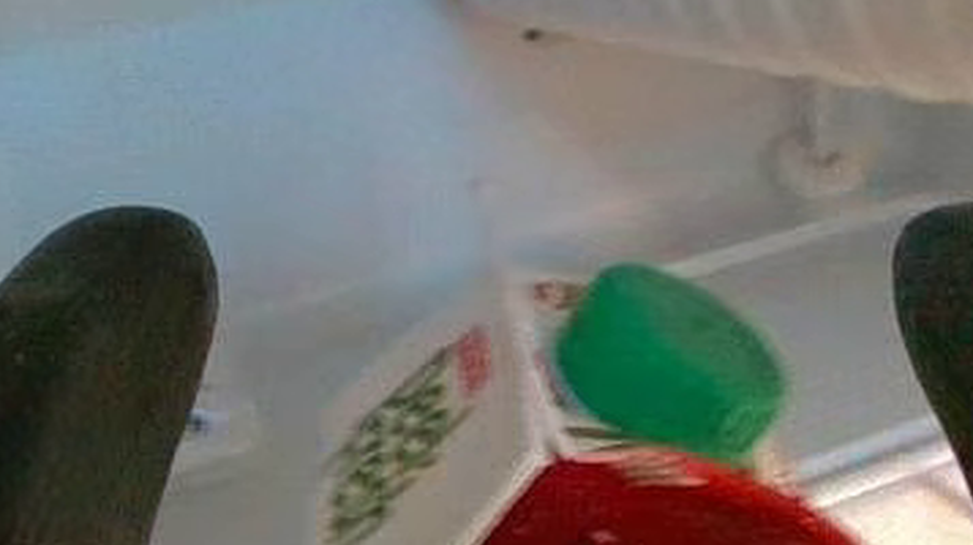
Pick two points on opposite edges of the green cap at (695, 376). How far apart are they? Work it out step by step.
Physical size ≈ 2.8 cm
Edges: (573, 315), (773, 415)
Size in the image = √((773 - 573)² + (415 - 315)²) = 224 px
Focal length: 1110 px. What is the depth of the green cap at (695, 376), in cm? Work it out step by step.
Distance from the camera = focal length × physical size / size in the image = 1110 × 2.8 / 224 = 13.9 cm
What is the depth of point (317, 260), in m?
0.337
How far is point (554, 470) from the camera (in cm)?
12.2
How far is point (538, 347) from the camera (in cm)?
14.4
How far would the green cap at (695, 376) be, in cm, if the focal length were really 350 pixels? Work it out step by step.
Distance from the camera = focal length × physical size / size in the image = 350 × 2.8 / 224 = 4.4 cm
